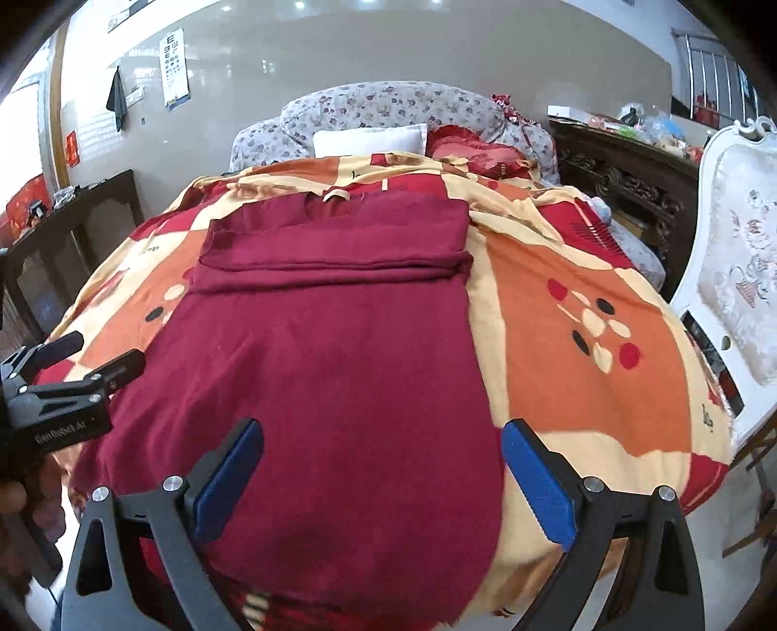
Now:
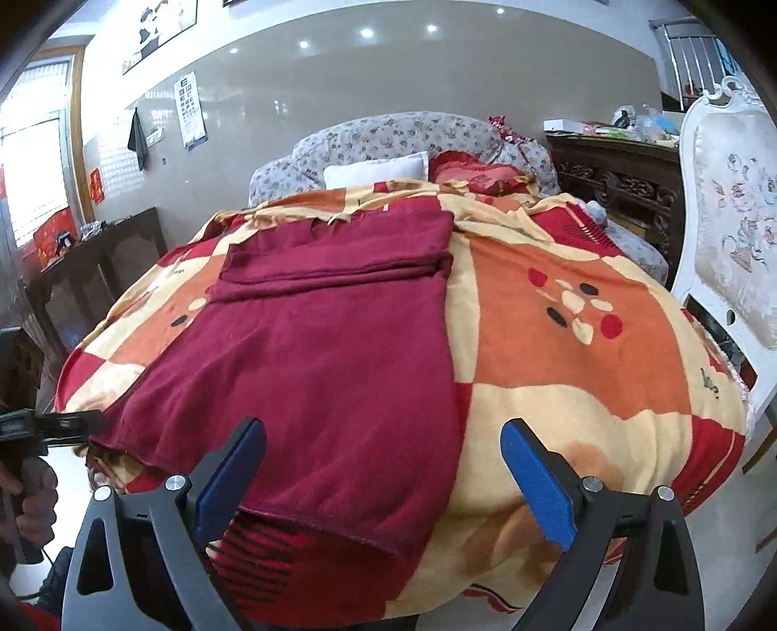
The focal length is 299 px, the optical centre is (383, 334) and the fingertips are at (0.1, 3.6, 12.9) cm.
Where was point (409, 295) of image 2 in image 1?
[426, 304]
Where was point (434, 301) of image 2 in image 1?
[457, 315]
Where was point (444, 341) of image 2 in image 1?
[474, 370]
